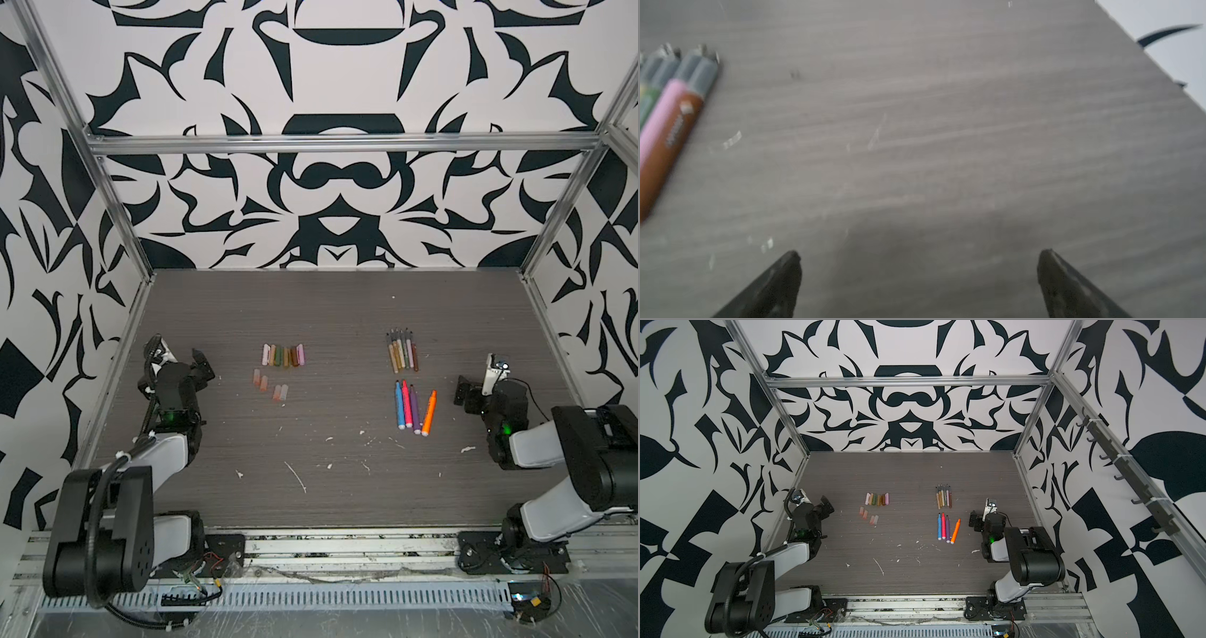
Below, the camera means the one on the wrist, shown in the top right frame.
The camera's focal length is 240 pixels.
> If the gripper were to line up with the pens at (653, 137), would it shift left or right?
left
> The pens at (653, 137) — how far ahead of the fingertips along the approach axis? Use cm.
6.5 cm
> How far vertically does the pens at (653, 137) sit from the gripper's forward line, in the gripper's own frame? Use cm.
1.6 cm up
